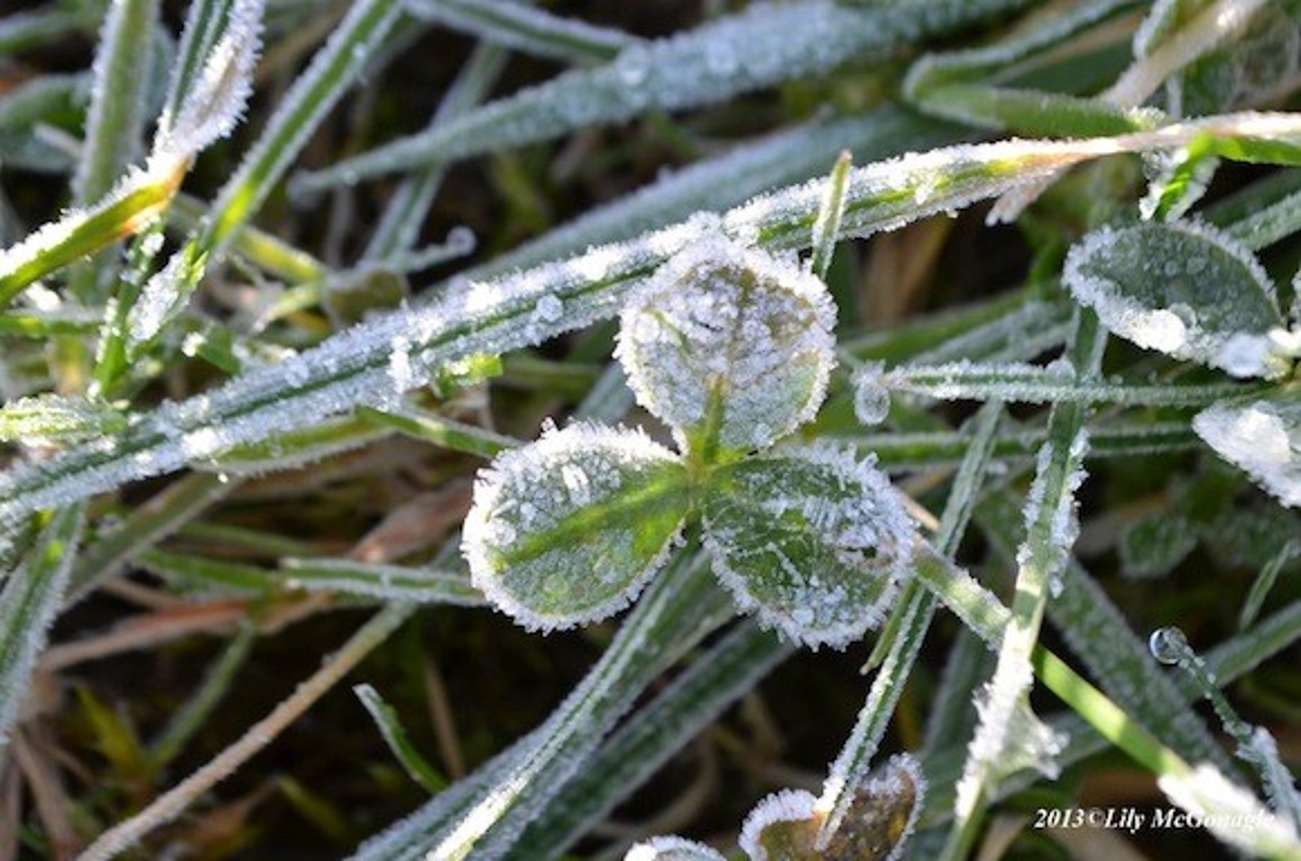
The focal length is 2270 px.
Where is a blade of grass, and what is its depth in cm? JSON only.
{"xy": [907, 635], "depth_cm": 11.9}
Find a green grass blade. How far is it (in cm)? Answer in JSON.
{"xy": [732, 178], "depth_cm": 15.5}
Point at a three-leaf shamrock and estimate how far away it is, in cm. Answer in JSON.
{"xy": [716, 478], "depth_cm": 12.0}
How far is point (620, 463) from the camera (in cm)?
11.8
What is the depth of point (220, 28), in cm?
13.1
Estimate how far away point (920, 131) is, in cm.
15.7
